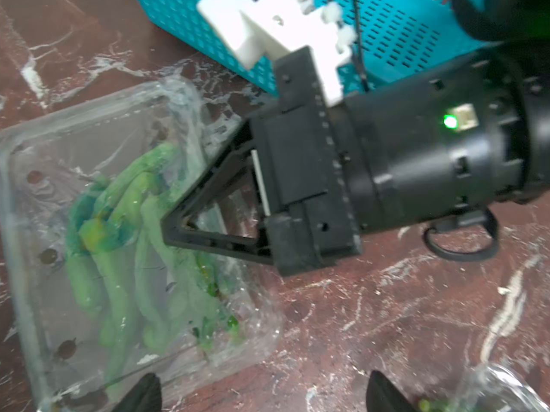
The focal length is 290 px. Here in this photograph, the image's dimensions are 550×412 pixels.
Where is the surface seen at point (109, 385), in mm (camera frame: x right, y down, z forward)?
(-114, 115, 188)

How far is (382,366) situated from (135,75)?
1.042ft

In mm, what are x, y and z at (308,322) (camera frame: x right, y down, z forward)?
(26, 86, 225)

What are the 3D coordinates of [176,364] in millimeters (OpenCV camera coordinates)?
(-70, 105, 196)

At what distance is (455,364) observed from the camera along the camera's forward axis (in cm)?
23.4

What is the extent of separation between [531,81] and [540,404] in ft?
0.576

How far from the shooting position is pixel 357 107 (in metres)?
0.114

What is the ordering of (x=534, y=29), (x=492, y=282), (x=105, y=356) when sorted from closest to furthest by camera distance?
1. (x=534, y=29)
2. (x=105, y=356)
3. (x=492, y=282)

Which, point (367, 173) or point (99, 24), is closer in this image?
point (367, 173)

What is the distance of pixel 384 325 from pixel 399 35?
0.940ft

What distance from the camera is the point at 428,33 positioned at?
1.112 feet

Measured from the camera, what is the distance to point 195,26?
24.7 cm

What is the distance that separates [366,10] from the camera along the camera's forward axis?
338 millimetres

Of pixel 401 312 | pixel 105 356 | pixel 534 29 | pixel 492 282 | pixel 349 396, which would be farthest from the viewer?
pixel 492 282

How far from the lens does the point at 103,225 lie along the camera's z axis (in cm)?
21.3

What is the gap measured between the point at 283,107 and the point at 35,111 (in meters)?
0.261

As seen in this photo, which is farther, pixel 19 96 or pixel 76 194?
pixel 19 96

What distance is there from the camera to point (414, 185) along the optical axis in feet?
0.341

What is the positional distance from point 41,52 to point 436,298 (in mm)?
406

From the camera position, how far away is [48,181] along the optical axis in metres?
0.218

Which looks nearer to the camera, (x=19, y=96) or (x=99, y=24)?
(x=19, y=96)

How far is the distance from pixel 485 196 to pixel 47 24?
1.209ft

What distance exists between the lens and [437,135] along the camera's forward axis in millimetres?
101
